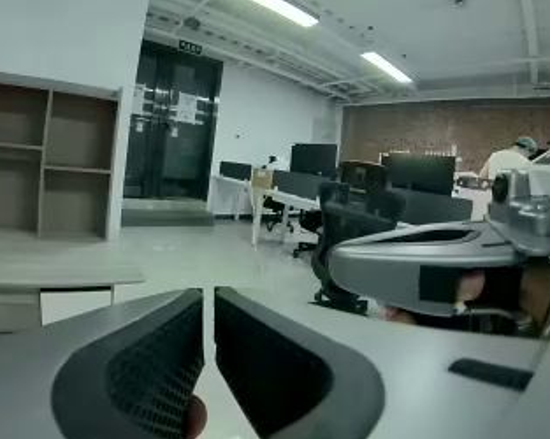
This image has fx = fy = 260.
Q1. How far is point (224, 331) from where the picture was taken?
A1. I'd estimate 4.2 inches.

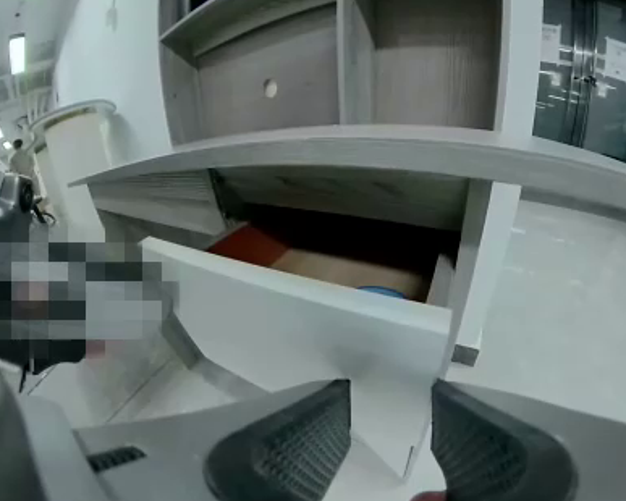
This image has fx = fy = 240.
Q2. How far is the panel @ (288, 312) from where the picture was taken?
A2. I'd estimate 4.4 inches.

